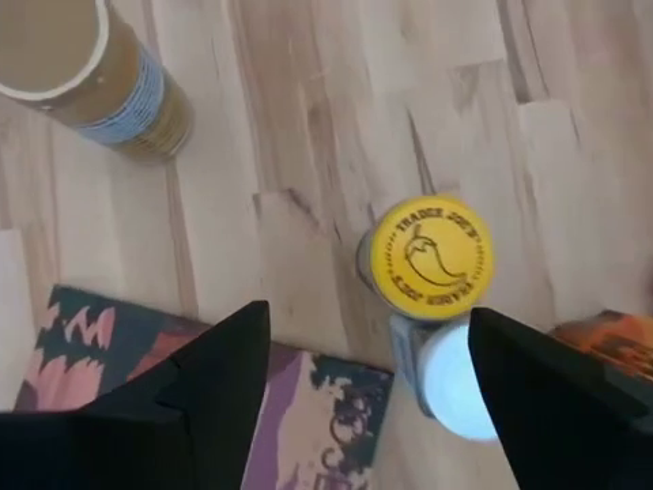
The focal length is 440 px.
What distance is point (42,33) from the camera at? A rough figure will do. 177 mm from the camera.
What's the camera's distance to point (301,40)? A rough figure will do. Its depth is about 286 mm.
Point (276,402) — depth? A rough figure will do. 267 mm.
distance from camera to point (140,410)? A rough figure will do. Its depth is about 57 mm.
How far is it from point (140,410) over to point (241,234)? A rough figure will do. Estimated: 226 mm.
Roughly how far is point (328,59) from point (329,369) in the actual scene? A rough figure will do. I'd say 197 mm.
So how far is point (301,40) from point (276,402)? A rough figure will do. About 229 mm apart.
